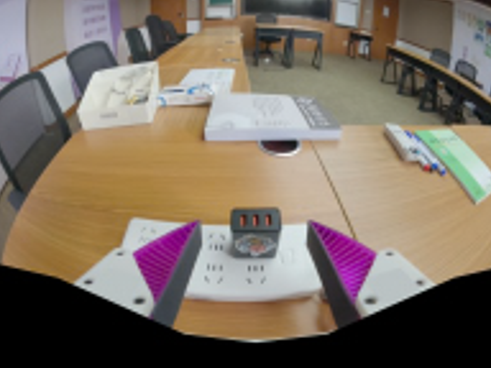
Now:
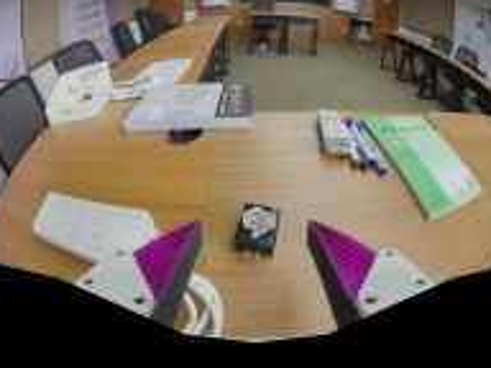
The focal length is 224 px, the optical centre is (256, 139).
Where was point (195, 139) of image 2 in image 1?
[294, 149]
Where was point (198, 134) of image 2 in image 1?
[294, 144]
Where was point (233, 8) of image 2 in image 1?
[236, 20]
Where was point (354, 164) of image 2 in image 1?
[425, 168]
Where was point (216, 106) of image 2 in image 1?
[302, 117]
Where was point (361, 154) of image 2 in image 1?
[427, 160]
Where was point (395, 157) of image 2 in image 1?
[445, 161]
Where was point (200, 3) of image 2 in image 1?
[203, 14]
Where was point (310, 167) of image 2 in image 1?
[399, 172]
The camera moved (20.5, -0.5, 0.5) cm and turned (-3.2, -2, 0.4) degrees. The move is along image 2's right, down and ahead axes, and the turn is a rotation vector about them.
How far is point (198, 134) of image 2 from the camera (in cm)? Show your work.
In image 1: (294, 144)
Lens distortion: small
Without the rotation = (294, 144) rotated by (3.2, 2, -0.4) degrees = (302, 131)
Parallax in x = 302 − 198 = 104 px
Pixels from centre = 302 − 256 = 46 px
Depth = (focal length × move right − pixels from centre × move ahead) ÷ parallax = (224 × 20.5 − 46 × 0.5) ÷ 104 = (4592 − 23) ÷ 104 = 4569 ÷ 104 = 43.9 cm
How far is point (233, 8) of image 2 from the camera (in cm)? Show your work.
In image 1: (236, 20)
Lens distortion: too large to triangulate
Estimated depth ≈ 465.1 cm
